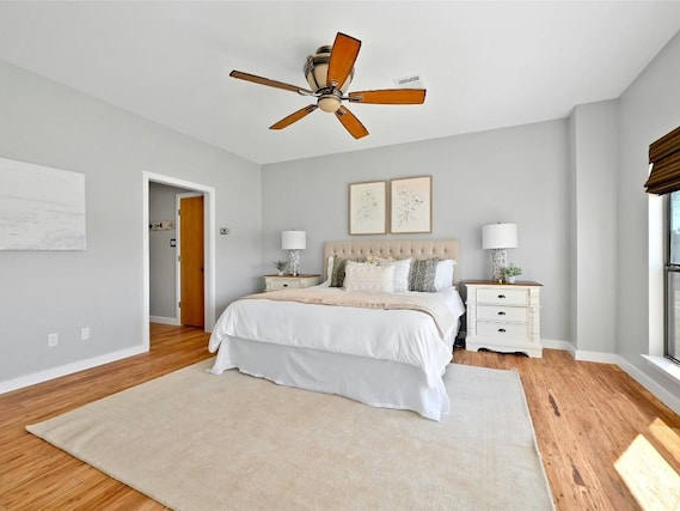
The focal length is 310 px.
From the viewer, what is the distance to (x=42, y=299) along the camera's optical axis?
2.79m

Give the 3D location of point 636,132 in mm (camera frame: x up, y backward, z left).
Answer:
(1089, -2724, -2629)

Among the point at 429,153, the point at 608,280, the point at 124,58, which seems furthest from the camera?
the point at 429,153

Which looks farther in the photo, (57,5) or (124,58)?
(124,58)

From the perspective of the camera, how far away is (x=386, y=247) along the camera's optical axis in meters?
4.45

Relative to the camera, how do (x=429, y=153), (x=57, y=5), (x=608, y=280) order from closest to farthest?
(x=57, y=5), (x=608, y=280), (x=429, y=153)

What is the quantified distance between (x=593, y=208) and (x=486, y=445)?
9.16 feet

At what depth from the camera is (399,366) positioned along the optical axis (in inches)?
86.9

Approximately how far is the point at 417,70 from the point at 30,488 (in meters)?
3.57

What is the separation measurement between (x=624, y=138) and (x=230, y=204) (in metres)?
4.81

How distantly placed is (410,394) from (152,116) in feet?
12.9

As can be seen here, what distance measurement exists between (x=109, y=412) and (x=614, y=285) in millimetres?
4568

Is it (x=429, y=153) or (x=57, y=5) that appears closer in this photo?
(x=57, y=5)

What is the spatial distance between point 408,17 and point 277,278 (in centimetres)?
362

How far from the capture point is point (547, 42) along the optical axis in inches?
88.9

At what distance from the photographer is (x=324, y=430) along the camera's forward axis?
76.8 inches

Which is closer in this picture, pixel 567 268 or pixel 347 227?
pixel 567 268

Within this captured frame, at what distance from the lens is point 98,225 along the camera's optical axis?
3.19 meters

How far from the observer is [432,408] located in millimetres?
2075

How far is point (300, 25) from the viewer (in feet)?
6.91

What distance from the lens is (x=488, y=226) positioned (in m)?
3.60

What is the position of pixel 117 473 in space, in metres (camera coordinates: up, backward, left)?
(-1.10, -1.58, 1.12)

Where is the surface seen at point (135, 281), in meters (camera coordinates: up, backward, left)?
(-0.30, -3.56, 2.32)
